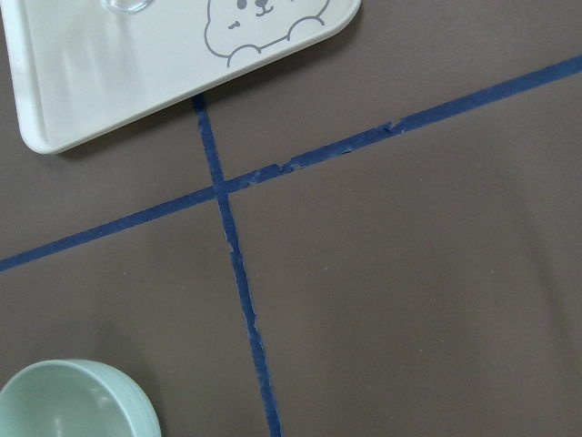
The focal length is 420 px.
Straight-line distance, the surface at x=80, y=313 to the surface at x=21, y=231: 10 cm.
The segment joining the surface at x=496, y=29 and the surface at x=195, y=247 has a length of 26 cm.
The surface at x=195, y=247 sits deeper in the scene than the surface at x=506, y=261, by 7 cm.
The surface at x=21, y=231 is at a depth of 38 cm.
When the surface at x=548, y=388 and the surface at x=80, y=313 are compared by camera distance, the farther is the surface at x=80, y=313.
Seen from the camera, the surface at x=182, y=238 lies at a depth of 33 cm.
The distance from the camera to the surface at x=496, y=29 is 27 cm.
